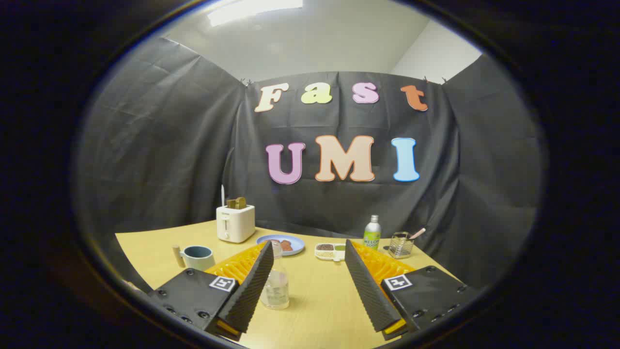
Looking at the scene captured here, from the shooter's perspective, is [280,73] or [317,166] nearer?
[317,166]

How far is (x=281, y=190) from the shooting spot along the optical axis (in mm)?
1034

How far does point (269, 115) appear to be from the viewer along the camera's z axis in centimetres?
114.5

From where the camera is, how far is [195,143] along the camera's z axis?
85.2 cm

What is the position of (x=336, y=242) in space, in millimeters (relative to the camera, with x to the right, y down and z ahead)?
(107, 331, 682)

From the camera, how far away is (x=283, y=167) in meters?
1.046

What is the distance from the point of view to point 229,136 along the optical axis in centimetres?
117.1

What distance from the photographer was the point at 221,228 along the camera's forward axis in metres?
0.571

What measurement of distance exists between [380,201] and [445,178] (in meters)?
0.428

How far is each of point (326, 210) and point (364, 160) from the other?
0.411m

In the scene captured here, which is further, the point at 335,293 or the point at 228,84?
the point at 228,84

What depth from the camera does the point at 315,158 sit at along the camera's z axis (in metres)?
0.985

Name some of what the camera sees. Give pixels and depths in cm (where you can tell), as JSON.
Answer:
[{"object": "small divided dish", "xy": [330, 251], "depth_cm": 56.8}, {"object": "yellow table", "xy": [319, 310]}, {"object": "clear bottle", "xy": [276, 286]}, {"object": "wire holder", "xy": [400, 244]}, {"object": "cup", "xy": [198, 257]}, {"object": "green-labelled bottle", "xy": [372, 233], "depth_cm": 50.3}]

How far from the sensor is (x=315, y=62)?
1054 mm

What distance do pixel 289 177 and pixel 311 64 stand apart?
1.210 meters

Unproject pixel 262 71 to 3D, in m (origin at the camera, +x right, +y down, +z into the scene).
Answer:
(-0.535, -1.294, 1.205)

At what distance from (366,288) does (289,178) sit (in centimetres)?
97.0
